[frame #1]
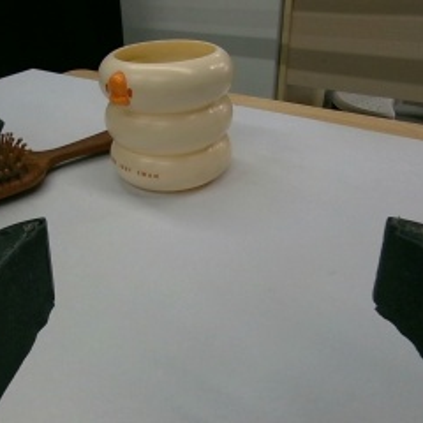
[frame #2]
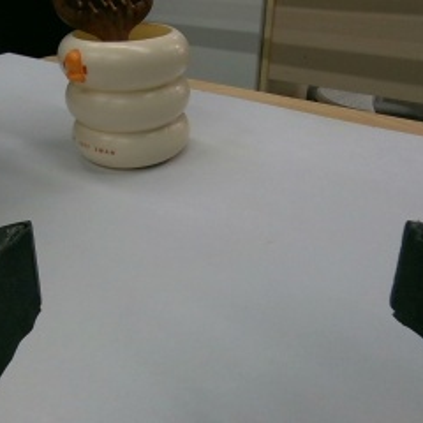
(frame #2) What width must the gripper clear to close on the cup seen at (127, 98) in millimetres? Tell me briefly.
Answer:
Close to 97 millimeters.
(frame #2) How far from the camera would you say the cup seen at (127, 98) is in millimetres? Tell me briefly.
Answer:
The cup seen at (127, 98) sits about 282 millimeters away.
